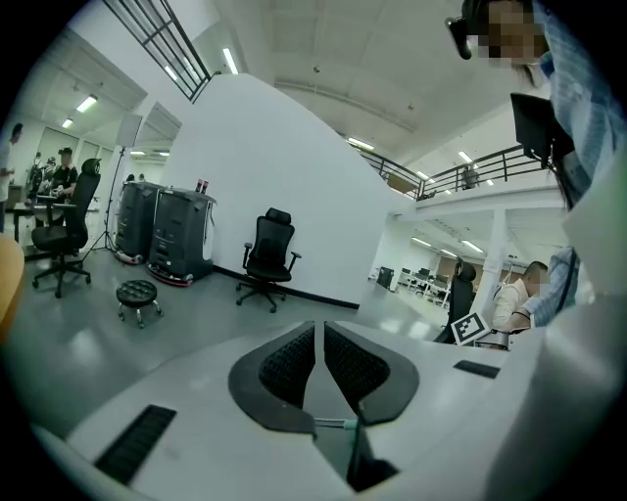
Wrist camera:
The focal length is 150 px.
What's farther from the viewpoint: the spot at (x=380, y=263) or the office chair located at (x=267, y=256)? Tell me briefly.
Farther: the spot at (x=380, y=263)
Which is nearest the camera out of the spot at (x=310, y=163) and the spot at (x=392, y=264)? Tell me briefly.
The spot at (x=310, y=163), by the look of it.
Estimate depth: the spot at (x=398, y=322). Use centimetres. Roughly is fine. Answer in a sentence.
Its depth is about 217 cm.
Which is nearer to the camera, would you say: the spot at (x=357, y=138) or the spot at (x=445, y=277)? Tell me briefly.
The spot at (x=445, y=277).
Has the spot at (x=350, y=262) got more than 400 cm of space between it and the camera? Answer yes or no.
no
Estimate how far the office chair located at (x=267, y=256) lies from the spot at (x=350, y=262) in the physical scene. Use centimetres. Roughly is fine. Tell me briefly.
Looks like 119 cm.
